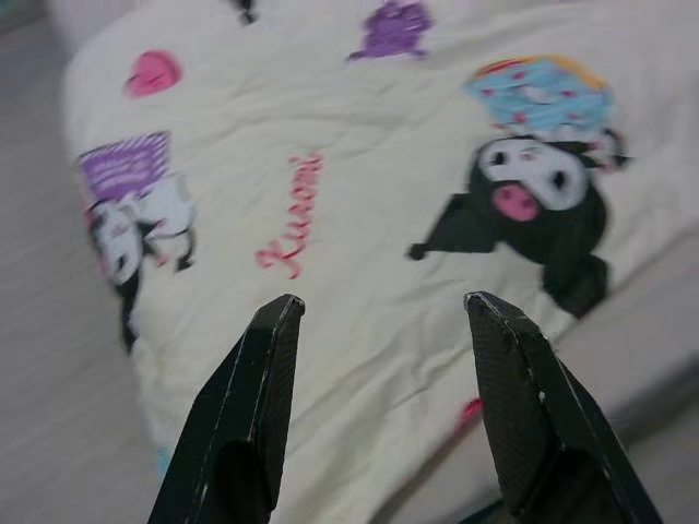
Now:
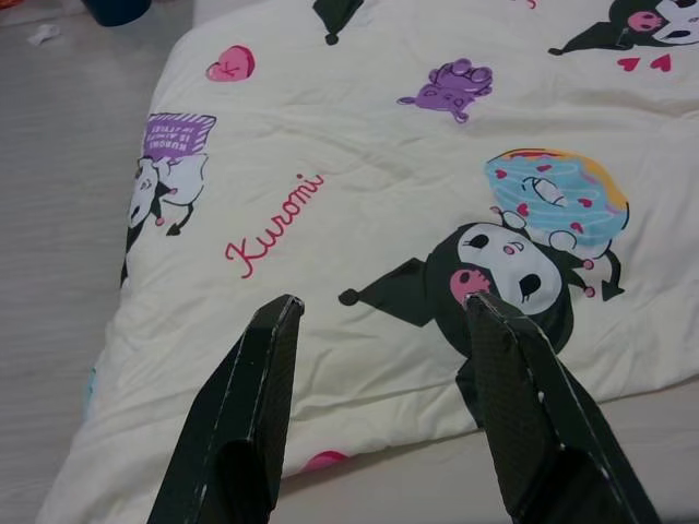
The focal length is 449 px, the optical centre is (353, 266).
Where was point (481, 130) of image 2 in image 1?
[442, 60]
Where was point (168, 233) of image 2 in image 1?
[178, 268]
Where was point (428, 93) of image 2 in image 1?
[374, 42]
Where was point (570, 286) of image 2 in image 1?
[591, 169]
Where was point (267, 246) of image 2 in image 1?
[299, 238]
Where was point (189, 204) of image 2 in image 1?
[185, 231]
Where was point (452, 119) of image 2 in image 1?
[410, 59]
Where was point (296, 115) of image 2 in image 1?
[253, 103]
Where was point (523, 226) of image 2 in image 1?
[528, 131]
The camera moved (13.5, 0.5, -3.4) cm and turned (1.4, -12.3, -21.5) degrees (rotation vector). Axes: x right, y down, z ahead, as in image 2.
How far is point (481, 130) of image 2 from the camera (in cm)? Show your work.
Match in image 1: (442, 60)
Lens distortion: small
Corrected for the turn = (442, 60) rotated by (-1.4, 12.3, 21.5) degrees = (620, 125)
Shift in x = 620 - 481 = 139 px
Pixels from centre = 620 - 353 = 267 px
Depth = (focal length · move right - pixels from centre · move ahead) / shift = (449 · 13.5 - 267 · (-3.4)) / 139 = (6061.5 - (-907.8)) / 139 = 6969.3 / 139 = 50.1 cm
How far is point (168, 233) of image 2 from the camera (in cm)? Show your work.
Match in image 1: (178, 268)
Lens distortion: small
Corrected for the turn = (178, 268) rotated by (-1.4, 12.3, 21.5) degrees = (289, 235)
Shift in x = 289 - 168 = 121 px
Pixels from centre = 289 - 353 = -64 px
Depth = (focal length · move right - pixels from centre · move ahead) / shift = (449 · 13.5 - (-64) · (-3.4)) / 121 = (6061.5 - 217.6) / 121 = 5843.9 / 121 = 48.3 cm
